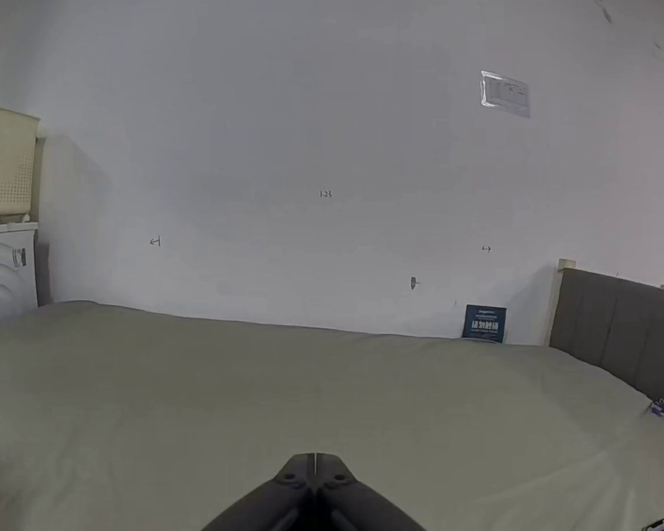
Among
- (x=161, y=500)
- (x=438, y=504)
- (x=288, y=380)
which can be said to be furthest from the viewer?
(x=288, y=380)

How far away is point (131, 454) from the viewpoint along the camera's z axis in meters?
0.343

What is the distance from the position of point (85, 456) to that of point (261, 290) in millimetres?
856

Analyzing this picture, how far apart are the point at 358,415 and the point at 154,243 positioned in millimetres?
1008

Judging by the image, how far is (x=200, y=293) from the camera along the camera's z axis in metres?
1.147

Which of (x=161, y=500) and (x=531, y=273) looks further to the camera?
(x=531, y=273)

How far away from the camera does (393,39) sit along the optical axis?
1067mm

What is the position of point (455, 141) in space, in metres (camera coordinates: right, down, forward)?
(0.445, -0.461, 1.101)

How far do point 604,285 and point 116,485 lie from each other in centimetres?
125.9

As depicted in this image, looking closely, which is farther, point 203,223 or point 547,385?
point 203,223

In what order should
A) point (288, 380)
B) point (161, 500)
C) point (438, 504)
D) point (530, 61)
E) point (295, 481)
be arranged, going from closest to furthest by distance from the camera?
point (295, 481), point (161, 500), point (438, 504), point (288, 380), point (530, 61)

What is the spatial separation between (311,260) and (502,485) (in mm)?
907

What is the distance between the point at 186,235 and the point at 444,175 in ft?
3.128

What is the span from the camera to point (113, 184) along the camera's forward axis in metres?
1.118

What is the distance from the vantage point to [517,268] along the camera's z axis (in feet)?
3.712

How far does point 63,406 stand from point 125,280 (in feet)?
2.753

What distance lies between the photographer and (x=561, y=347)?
0.966 m

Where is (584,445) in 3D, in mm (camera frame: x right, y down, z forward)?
(459, 300, 409)

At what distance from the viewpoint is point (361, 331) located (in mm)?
1153

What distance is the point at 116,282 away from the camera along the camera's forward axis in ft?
3.762

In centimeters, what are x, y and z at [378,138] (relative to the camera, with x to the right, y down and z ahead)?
(16.2, -44.9, 110.3)

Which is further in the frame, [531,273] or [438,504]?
[531,273]

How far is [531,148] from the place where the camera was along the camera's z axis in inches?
43.10
